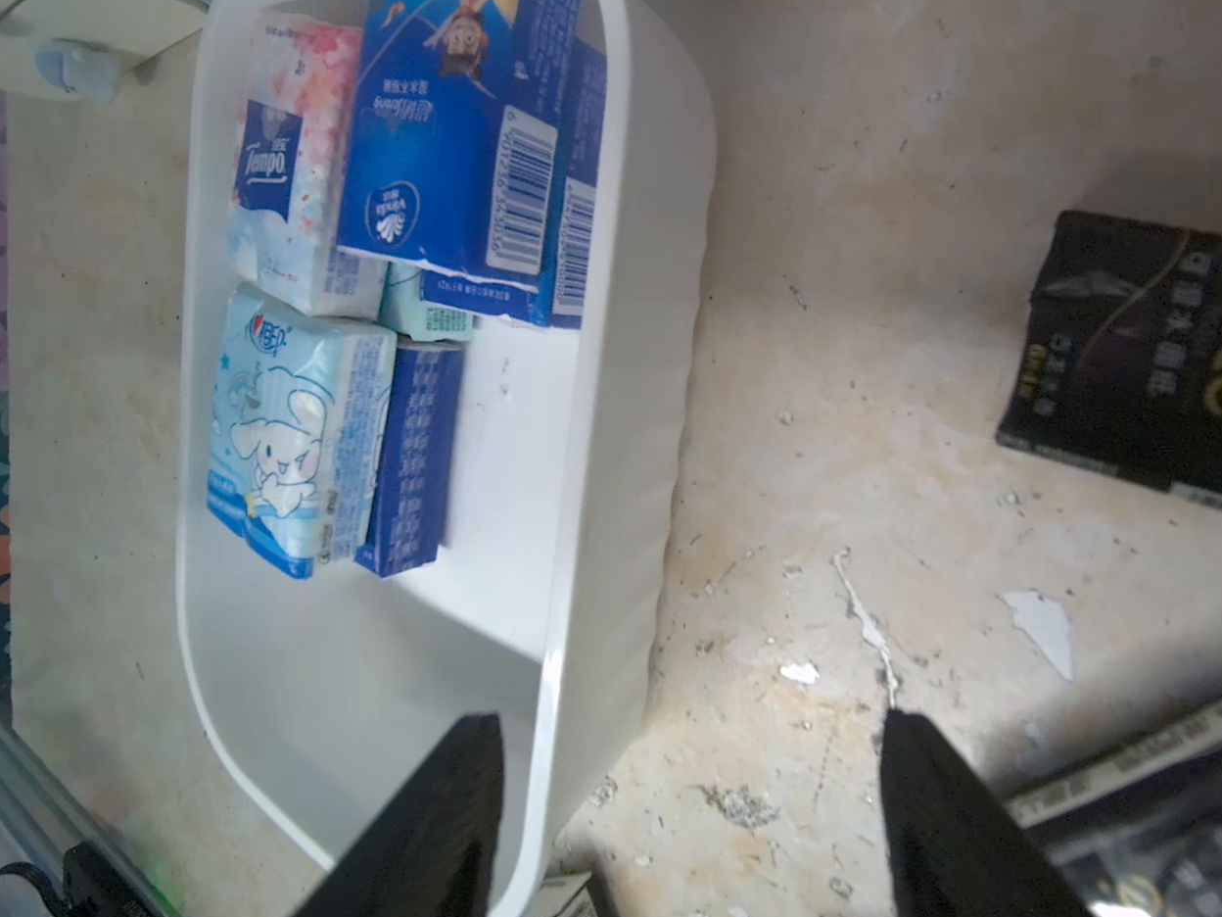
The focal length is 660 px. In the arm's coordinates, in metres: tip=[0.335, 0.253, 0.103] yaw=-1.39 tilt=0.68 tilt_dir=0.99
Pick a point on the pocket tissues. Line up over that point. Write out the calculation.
Pocket tissues: pixel (460, 98)
Going straight down, the gripper lands at: (839, 583)
Offset right in the picture ≈ -0.067 m
Offset up in the picture ≈ 0.109 m
Picture right, in the arm's axes = (cos(yaw), sin(yaw)) = (cos(-1.39), sin(-1.39)) = (0.180, -0.984)
Picture up, in the arm's axes = (-sin(yaw), cos(yaw)) = (0.984, 0.180)
Move = offset right × picture right + offset up × picture up = -0.067 × (0.180, -0.984) + 0.109 × (0.984, 0.180) = (0.095, 0.086) m
Goal = tip + move = (0.335, 0.253) + (0.095, 0.086) = (0.430, 0.339) m
Length of the move = √(0.095² + 0.086²) = 0.128 m
Lined up to begin with (within 0.02 m)? 0.128 ≥ 0.02, so no
